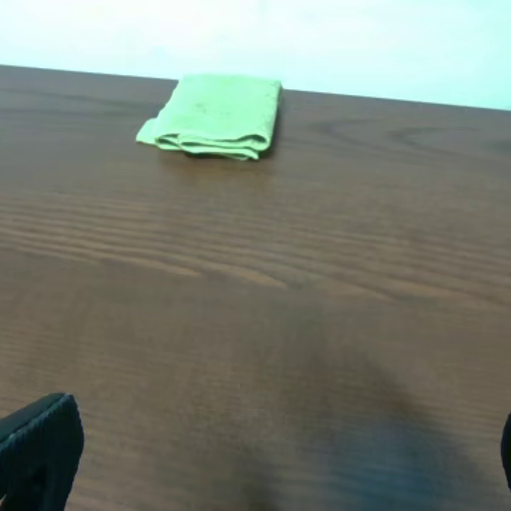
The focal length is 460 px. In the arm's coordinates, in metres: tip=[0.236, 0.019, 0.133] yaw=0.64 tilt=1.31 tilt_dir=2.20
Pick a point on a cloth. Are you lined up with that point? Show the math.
Cloth: at (215, 119)
Spot straight below the gripper: below the image
Error right in the image ≈ -0.069 m
Error up in the image ≈ 0.383 m
Image right, in the arm's axes = (cos(yaw), sin(yaw)) = (cos(0.64), sin(0.64)) = (0.802, 0.597)
Image up, in the arm's axes = (-sin(yaw), cos(yaw)) = (-0.597, 0.802)
Move = error right · image right + error up · image up = -0.069 · (0.802, 0.597) + 0.383 · (-0.597, 0.802) = (-0.284, 0.266) m
New position = tip + move = (0.236, 0.019) + (-0.284, 0.266) = (-0.048, 0.285) m
Length of the move = √((-0.284)² + 0.266²) = 0.389 m
Lined up (within 0.02 m)? 0.389 ≥ 0.02, so no
